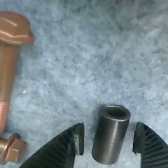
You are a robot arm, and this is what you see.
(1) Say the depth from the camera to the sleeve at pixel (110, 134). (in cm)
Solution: 10.6 centimetres
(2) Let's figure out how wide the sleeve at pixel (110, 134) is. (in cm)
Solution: 1.7 centimetres
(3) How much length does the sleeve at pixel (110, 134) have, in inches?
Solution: 1.4 inches
